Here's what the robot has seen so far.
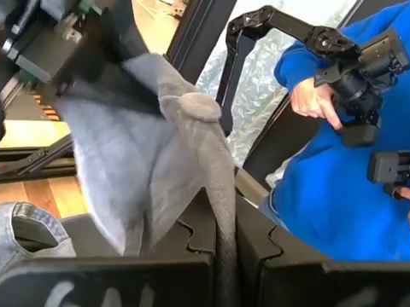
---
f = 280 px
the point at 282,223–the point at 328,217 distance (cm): 14.4
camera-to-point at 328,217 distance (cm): 71.6
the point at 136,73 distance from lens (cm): 16.6
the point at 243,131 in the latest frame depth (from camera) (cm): 245.9
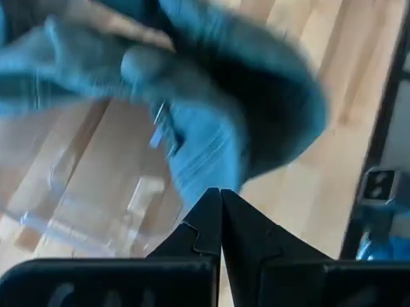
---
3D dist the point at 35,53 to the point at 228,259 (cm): 12.1
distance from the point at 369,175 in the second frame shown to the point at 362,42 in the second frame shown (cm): 18.5
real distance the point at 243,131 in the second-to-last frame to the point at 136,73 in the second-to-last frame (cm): 232.8
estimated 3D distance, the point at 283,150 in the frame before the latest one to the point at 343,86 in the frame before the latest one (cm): 177.2
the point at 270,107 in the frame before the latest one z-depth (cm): 230.7
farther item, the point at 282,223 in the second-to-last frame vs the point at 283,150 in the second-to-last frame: point at 283,150 in the second-to-last frame
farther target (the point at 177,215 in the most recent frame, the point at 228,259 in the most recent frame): point at 177,215 in the most recent frame
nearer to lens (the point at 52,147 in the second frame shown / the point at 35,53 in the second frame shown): point at 35,53 in the second frame shown
